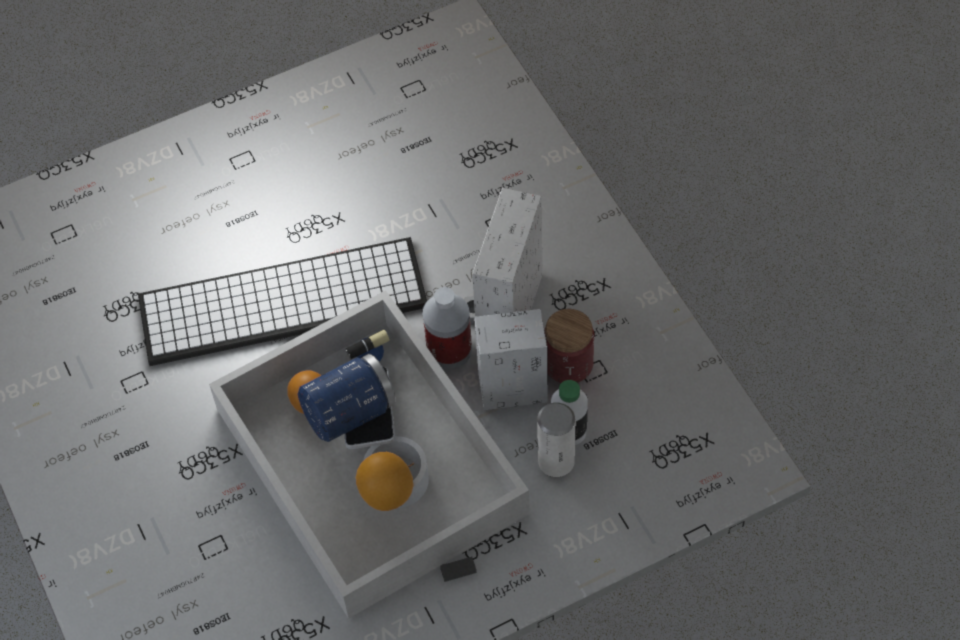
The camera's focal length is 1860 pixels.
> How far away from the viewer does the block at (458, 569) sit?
approx. 8.6ft
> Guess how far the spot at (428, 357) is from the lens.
approx. 9.0ft
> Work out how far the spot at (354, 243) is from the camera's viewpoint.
approx. 9.6ft
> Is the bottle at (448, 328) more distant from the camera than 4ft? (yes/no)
yes
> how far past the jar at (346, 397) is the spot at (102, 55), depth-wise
approx. 4.6ft
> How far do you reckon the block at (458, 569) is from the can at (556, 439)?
approx. 0.8ft
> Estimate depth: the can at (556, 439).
approx. 8.5ft
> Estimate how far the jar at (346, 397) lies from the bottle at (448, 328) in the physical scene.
approx. 0.6ft
